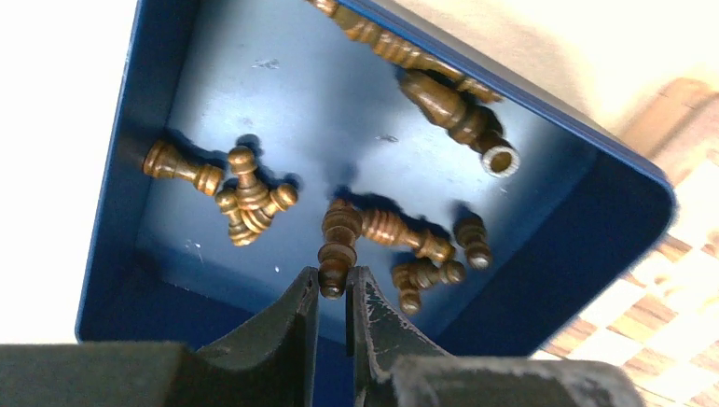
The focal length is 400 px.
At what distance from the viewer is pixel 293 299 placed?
0.11 m

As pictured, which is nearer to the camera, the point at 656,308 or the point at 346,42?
the point at 346,42

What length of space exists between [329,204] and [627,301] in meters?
0.16

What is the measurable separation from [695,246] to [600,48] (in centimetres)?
10.3

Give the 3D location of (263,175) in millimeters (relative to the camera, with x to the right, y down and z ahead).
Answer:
(-45, -13, 190)

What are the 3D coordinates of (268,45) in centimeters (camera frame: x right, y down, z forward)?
(-3.6, -6.3, 15.9)

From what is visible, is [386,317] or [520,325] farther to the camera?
[520,325]

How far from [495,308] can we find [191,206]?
16.4 centimetres

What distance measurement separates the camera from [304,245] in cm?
21.2

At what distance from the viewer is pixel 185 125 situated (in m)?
0.18

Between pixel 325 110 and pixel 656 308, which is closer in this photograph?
pixel 325 110

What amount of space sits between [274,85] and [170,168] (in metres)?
0.06

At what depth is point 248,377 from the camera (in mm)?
47

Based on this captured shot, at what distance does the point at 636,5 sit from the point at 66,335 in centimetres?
35.2

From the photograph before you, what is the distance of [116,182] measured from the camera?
0.14m

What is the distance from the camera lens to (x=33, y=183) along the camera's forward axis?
7.73 inches

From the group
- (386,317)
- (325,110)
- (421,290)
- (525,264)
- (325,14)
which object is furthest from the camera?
(421,290)

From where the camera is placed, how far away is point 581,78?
16.7cm

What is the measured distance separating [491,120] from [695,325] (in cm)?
16.4

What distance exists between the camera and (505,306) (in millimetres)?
201

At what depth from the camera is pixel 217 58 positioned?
0.531ft

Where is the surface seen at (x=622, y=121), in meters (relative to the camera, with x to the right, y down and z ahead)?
(0.117, -0.036, 0.176)

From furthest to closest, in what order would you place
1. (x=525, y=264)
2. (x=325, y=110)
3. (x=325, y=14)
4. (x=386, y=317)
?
1. (x=525, y=264)
2. (x=325, y=110)
3. (x=325, y=14)
4. (x=386, y=317)
